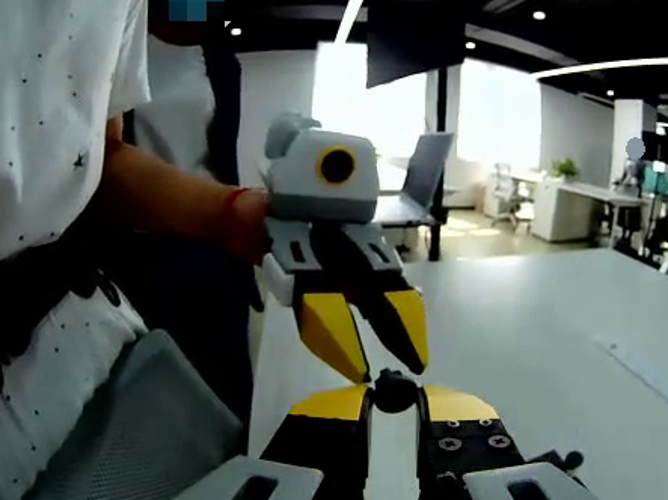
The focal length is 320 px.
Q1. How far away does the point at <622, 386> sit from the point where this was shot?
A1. Around 0.31 m

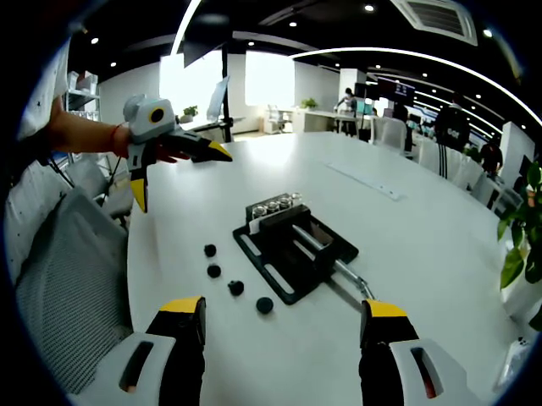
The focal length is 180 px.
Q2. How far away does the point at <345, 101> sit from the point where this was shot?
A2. Around 3.56 m

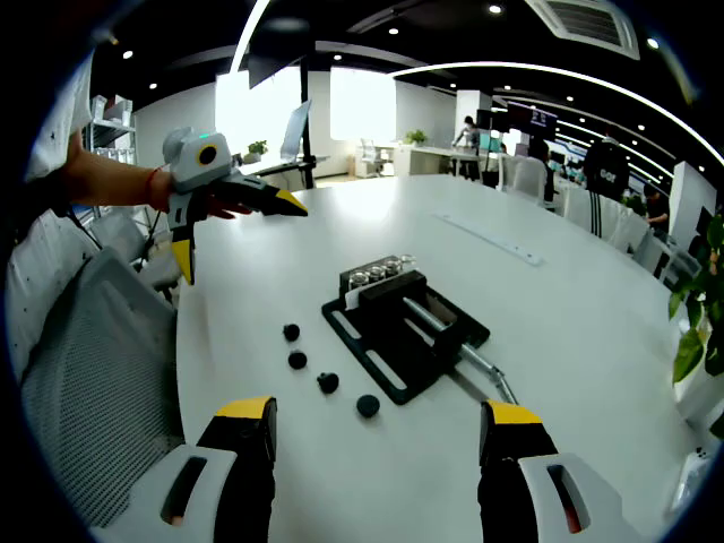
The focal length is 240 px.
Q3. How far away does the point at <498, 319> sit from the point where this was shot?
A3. Around 0.28 m

